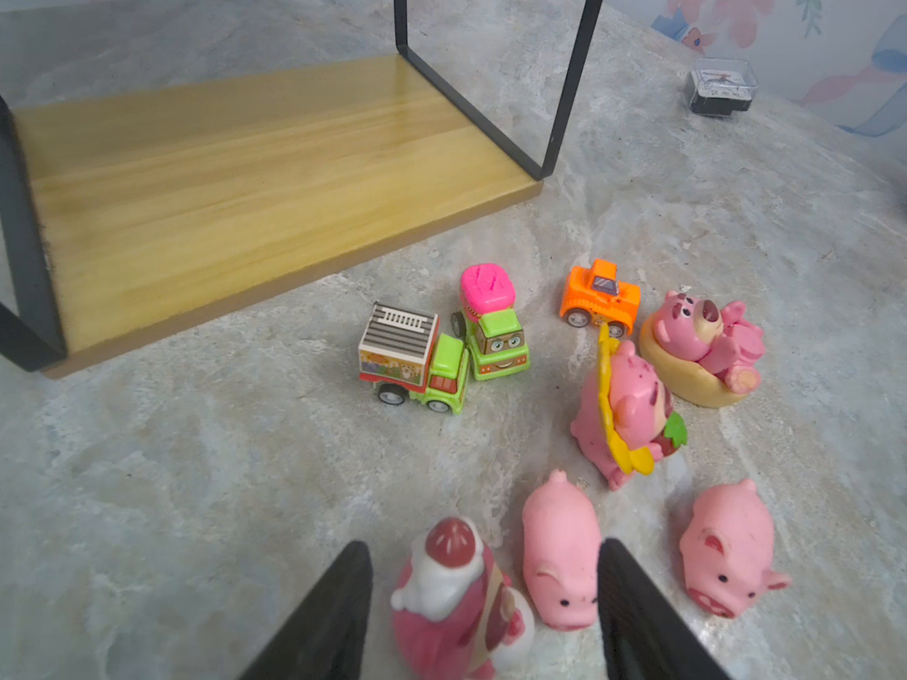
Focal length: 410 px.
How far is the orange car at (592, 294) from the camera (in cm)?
23.0
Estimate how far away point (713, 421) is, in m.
0.221
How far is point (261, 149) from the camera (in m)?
0.273
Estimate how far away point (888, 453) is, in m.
0.226
